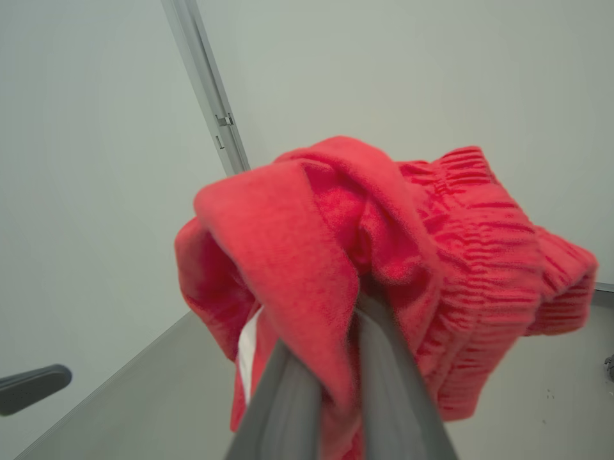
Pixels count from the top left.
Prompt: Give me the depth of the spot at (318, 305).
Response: Roughly 7.7 centimetres

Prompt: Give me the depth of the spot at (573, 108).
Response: Roughly 49.4 centimetres

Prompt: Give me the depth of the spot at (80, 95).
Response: Roughly 61.4 centimetres

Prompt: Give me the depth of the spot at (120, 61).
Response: Roughly 65.9 centimetres

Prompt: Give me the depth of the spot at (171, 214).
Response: Roughly 79.0 centimetres

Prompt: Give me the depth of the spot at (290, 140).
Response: Roughly 85.9 centimetres

